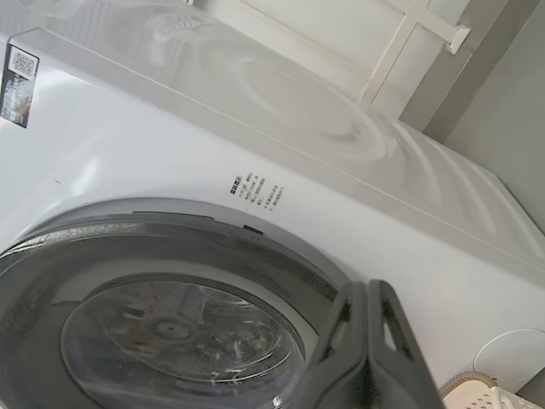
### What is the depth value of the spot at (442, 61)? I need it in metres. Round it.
About 1.34 metres.

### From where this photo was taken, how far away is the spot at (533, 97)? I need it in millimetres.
About 937 millimetres.

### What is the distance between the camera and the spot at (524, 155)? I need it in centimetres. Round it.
About 87 centimetres.

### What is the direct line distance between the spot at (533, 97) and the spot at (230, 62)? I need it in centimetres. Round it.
About 70 centimetres.

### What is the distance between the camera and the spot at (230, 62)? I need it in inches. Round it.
About 26 inches.

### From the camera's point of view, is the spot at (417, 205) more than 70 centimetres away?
Nope.

